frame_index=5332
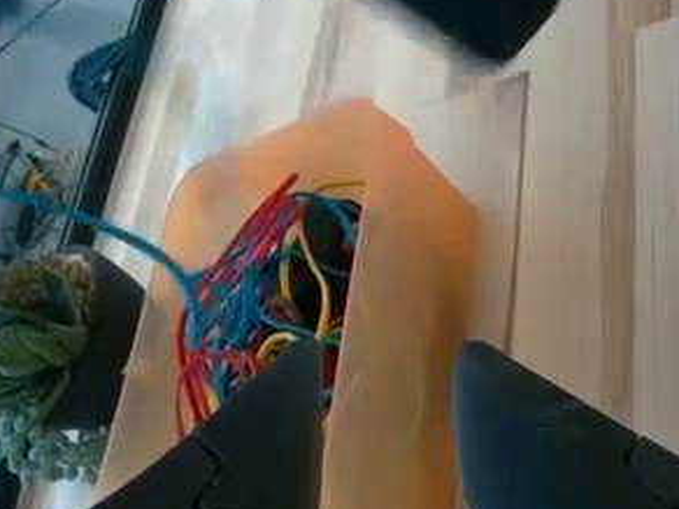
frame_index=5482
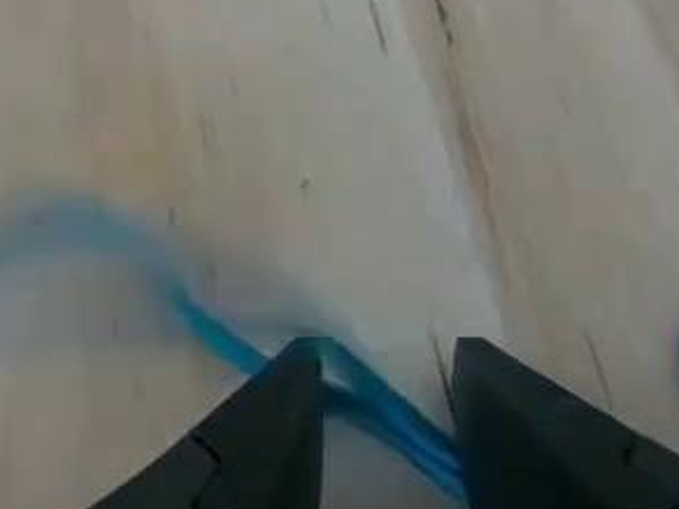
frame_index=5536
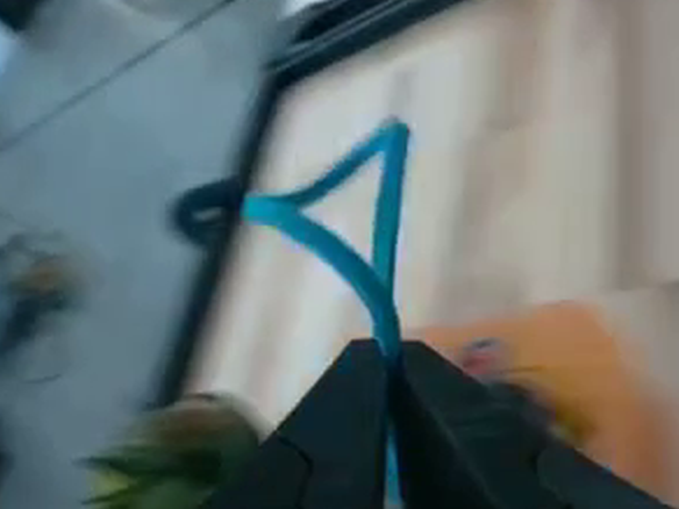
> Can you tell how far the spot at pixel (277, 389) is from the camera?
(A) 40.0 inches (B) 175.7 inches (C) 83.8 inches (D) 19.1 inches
D
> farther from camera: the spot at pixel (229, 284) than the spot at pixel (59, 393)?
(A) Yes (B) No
B
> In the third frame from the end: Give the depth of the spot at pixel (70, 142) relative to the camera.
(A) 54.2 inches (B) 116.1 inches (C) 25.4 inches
B
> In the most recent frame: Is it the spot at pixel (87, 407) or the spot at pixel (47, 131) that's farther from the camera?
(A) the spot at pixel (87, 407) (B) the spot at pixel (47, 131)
B
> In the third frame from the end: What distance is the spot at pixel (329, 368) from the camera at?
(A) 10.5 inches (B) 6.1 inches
A
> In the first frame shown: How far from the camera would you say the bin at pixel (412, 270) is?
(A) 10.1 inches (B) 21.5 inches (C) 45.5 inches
A
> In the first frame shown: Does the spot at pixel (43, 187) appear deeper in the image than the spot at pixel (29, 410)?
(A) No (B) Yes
B
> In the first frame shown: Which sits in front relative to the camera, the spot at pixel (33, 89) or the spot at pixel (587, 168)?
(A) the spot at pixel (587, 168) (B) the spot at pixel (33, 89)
A
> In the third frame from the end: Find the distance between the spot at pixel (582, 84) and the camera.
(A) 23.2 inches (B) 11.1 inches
B
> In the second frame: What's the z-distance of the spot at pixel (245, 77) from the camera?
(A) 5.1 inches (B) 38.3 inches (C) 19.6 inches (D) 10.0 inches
A
